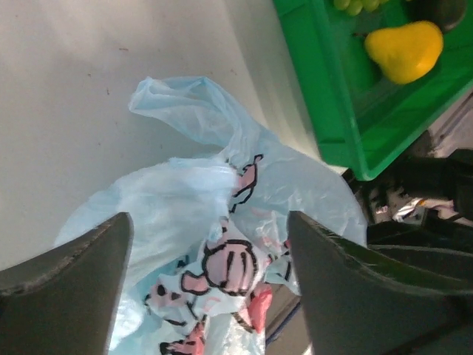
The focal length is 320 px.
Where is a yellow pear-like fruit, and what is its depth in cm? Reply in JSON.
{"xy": [403, 48], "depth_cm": 39.2}
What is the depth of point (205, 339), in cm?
18.6
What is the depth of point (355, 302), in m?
0.079
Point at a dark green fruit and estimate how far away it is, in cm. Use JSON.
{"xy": [447, 16], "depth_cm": 44.8}
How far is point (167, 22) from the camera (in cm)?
27.5
